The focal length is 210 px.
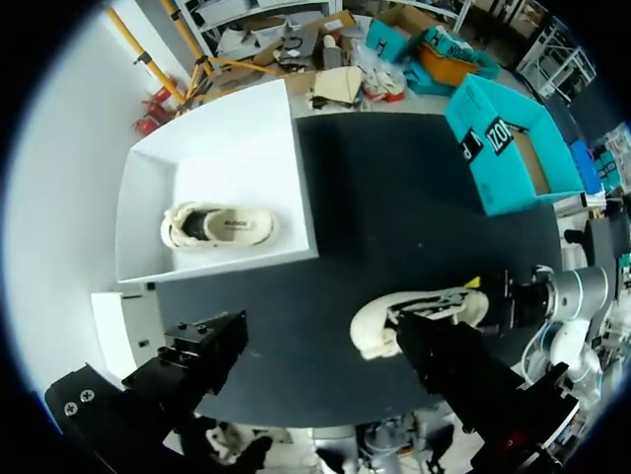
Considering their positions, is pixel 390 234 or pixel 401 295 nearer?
pixel 401 295

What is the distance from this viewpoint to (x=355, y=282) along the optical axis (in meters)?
0.361

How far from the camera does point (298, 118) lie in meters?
0.406

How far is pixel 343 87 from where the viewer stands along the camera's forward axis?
3.455ft

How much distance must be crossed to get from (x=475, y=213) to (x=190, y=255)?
62.2cm

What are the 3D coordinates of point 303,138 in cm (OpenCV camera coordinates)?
(-4.6, -22.3, 39.8)

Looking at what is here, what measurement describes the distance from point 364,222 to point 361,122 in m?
0.230

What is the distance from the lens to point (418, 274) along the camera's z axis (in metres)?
0.358

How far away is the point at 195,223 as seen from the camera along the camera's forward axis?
0.314m

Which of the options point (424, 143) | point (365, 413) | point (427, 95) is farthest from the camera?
point (427, 95)

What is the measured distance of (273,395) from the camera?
339 mm

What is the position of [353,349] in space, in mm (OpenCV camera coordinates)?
(52, 191, 346)

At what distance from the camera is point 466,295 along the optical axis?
11.35 inches

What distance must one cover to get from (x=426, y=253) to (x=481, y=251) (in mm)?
145

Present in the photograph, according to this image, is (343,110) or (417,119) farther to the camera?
(343,110)

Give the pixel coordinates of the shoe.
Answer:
(419, 311)

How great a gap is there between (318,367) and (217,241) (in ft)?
0.951

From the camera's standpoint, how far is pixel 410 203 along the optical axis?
37.4 centimetres

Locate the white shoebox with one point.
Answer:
(297, 189)
